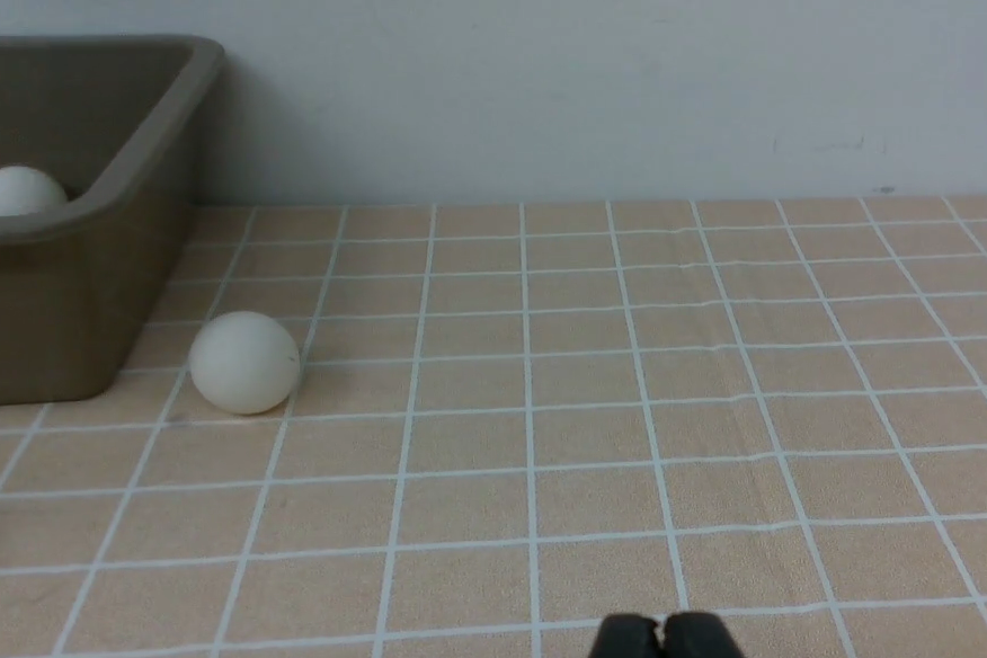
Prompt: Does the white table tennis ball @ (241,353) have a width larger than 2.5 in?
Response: No

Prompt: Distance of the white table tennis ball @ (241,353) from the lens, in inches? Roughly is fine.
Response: 15 in

